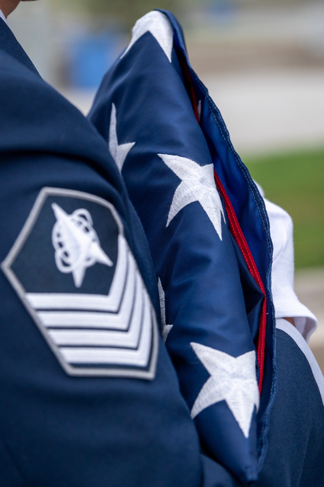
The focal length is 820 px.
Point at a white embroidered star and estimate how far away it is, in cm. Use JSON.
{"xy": [228, 384], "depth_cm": 49.9}
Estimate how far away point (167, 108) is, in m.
0.588
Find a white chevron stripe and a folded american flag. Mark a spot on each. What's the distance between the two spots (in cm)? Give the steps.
White chevron stripe: at (96, 317), depth ~ 44.1 cm
Folded american flag: at (198, 238), depth ~ 54.3 cm
Offset in the image plane ~ 7.3 cm
Depth offset = 54.3 - 44.1 = 10.2 cm
Total distance = sqrt(offset in the image plane**2 + depth offset**2) = sqrt(7.3**2 + 10.2**2) = 12.5 cm
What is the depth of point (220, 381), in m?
0.501
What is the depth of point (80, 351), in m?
0.434
